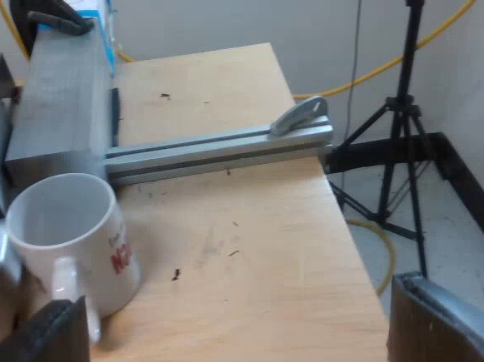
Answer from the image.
Tell me how far into the scene the worktop sits, measured from the camera. Report lengths in cm. No need to be exact. Answer: 43
Report the depth value at the aluminium rail. Report lengths in cm. No need to be exact. Answer: 52
Teleop here, how wide is the white mug so I can set the jaws (cm)? No need to be exact. Answer: 8
How far into the scene is the white mug, counting from the camera (cm)? No need to be exact. Answer: 38
real length of the white mug (cm)? No need to be exact. Answer: 12
How far is the white mug @ x=104, y=249 from the black tripod @ x=404, y=125 (cm)? No need to be exact. Answer: 95
i need the depth for the black tripod
Report lengths in cm. No need to be exact. Answer: 116
